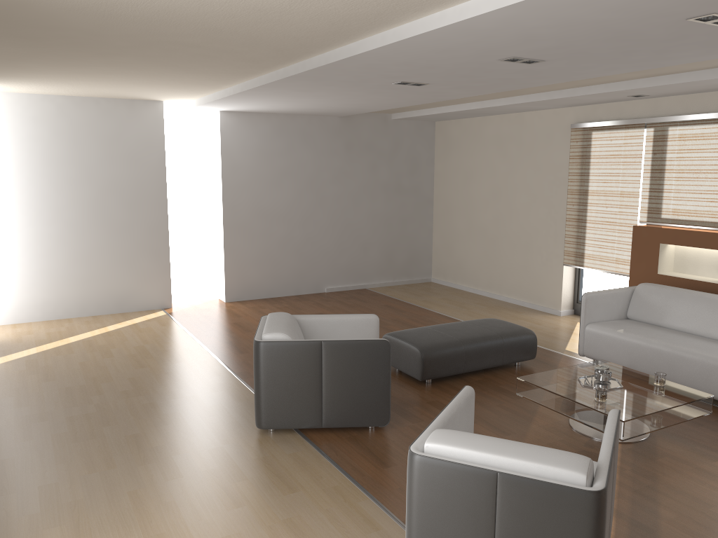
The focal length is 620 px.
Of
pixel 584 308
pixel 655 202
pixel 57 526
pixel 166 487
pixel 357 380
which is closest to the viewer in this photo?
pixel 57 526

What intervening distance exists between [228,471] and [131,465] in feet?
1.98

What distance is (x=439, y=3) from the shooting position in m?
3.10

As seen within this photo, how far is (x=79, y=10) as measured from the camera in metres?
3.28

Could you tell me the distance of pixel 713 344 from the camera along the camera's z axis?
200 inches

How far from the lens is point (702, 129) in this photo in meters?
5.93

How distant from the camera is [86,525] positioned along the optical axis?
3.12m

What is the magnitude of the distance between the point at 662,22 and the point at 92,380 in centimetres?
485

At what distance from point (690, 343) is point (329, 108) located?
4.77 meters

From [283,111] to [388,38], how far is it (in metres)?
4.56

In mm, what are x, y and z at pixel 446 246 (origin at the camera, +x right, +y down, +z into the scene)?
(1355, -351, 9578)

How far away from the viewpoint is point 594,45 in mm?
3700

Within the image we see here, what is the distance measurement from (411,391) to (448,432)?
2498 millimetres

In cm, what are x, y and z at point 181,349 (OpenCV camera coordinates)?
(-176, 80, 616)

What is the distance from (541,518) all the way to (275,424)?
225 centimetres

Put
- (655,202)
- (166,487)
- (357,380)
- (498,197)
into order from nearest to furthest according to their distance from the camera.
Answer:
(166,487) → (357,380) → (655,202) → (498,197)

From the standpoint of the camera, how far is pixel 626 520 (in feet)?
10.5

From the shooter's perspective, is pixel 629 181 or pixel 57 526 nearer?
pixel 57 526

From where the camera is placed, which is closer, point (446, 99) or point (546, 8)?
point (546, 8)

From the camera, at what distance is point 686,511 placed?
3.27 meters

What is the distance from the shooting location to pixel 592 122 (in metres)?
7.00

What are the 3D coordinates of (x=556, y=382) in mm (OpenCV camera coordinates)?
(1384, 799, 4361)

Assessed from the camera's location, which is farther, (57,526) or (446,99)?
(446,99)
